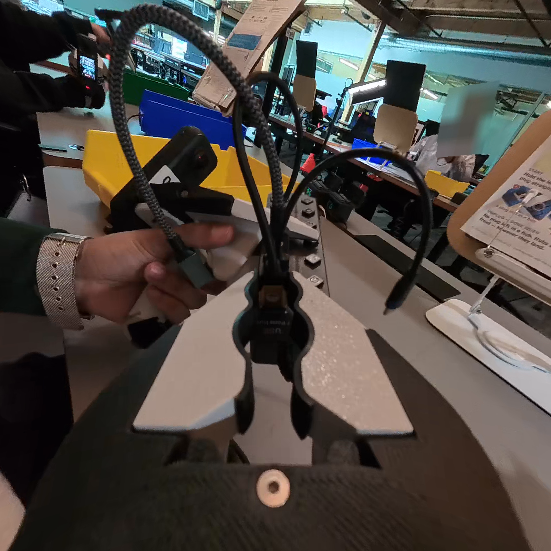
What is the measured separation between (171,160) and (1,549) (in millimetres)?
293

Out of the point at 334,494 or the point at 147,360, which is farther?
the point at 147,360

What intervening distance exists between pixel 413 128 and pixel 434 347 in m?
1.844

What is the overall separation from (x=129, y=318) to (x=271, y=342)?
5.73 inches

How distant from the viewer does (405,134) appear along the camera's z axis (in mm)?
1875

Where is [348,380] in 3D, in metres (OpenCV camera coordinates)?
(0.020, 0.029, 0.073)

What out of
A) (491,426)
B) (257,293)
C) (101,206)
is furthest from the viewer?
(101,206)

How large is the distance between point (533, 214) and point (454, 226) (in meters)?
0.086

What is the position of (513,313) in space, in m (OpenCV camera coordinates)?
(1.875, 0.316, 2.164)

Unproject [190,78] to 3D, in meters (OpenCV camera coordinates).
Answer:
(-1.337, -3.052, 4.629)

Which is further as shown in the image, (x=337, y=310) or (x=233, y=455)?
(x=233, y=455)

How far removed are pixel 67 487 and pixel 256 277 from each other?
0.090 m

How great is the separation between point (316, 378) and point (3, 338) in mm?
868

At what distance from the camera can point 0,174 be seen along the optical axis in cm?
75.7

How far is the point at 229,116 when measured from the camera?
1033mm

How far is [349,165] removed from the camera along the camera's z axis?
2.236 metres

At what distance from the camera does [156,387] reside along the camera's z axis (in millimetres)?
71

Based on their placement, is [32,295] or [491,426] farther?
[491,426]

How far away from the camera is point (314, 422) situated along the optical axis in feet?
0.226

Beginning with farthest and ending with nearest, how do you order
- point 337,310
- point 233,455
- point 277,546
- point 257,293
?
point 233,455, point 257,293, point 337,310, point 277,546

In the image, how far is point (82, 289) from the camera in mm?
215

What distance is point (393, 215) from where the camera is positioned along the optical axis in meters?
2.301

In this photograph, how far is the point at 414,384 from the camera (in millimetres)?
72
